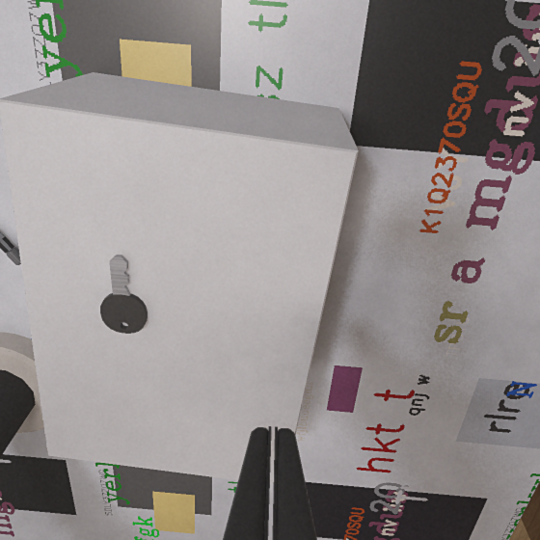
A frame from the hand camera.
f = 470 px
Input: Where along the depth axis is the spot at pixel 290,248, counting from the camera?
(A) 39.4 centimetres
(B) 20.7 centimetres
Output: B
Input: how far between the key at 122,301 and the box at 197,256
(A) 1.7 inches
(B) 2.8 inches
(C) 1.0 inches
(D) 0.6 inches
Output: A
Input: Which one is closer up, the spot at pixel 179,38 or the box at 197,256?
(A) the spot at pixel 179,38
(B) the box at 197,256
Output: B
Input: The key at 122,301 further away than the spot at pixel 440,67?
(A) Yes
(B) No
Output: B
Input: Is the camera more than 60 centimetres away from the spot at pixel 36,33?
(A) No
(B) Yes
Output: A
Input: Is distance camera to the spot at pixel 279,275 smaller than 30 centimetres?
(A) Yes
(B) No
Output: A
